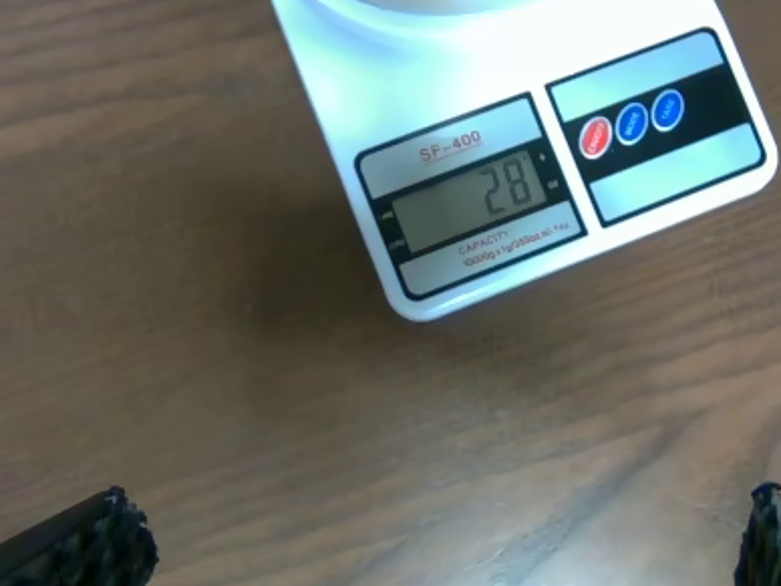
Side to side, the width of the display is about 20 millimetres.
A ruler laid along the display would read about 51 millimetres.
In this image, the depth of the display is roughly 228 millimetres.
